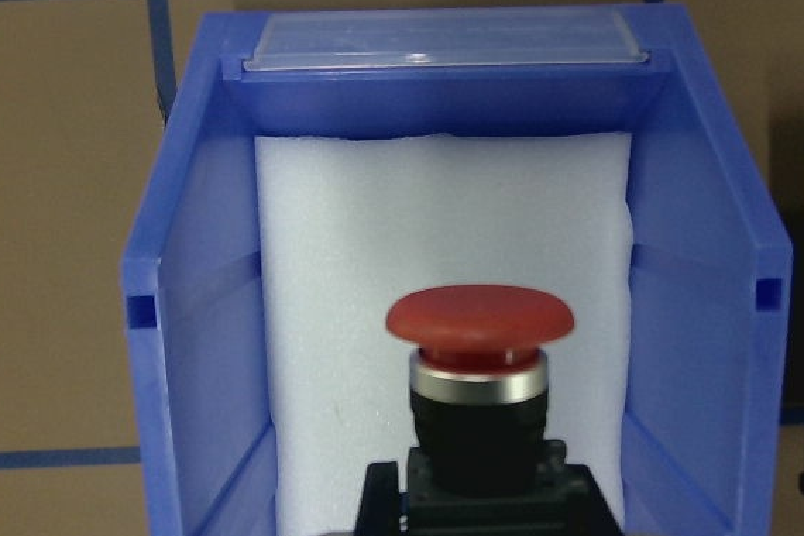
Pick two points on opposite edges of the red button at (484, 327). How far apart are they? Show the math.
True size ≈ 4.1 cm
Endpoints: (388, 327), (571, 327)
Apparent size = 571 - 388 = 183 px
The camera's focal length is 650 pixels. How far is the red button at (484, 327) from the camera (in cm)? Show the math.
Distance from the camera = focal length * true size / apparent size = 650 * 4.1 / 183 = 14.6 cm
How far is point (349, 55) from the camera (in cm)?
25.5
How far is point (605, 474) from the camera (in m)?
0.322
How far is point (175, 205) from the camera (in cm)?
21.0
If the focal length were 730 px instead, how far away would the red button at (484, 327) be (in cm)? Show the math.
Distance from the camera = focal length * true size / apparent size = 730 * 4.1 / 183 = 16.4 cm
